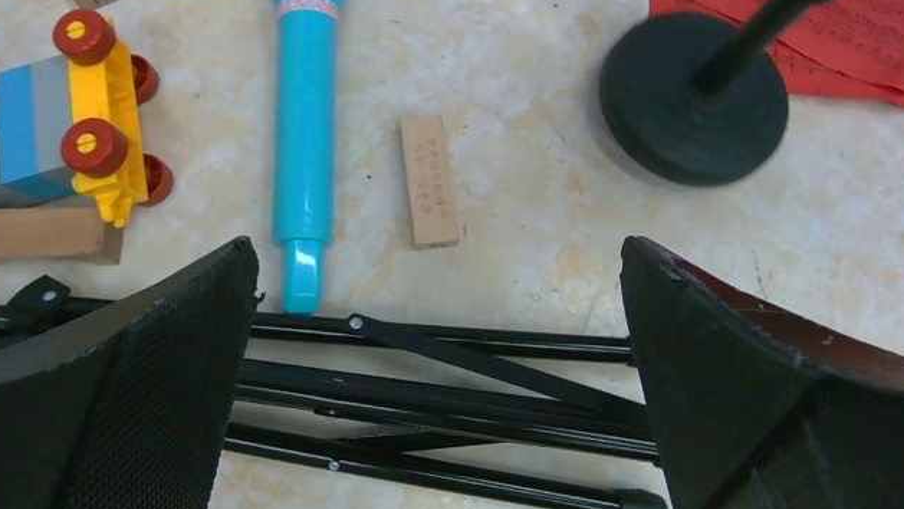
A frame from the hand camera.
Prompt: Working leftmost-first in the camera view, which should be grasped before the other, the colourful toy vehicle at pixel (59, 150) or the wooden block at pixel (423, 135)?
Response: The colourful toy vehicle

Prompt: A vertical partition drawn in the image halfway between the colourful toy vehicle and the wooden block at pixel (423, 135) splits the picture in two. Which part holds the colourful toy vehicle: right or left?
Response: Left

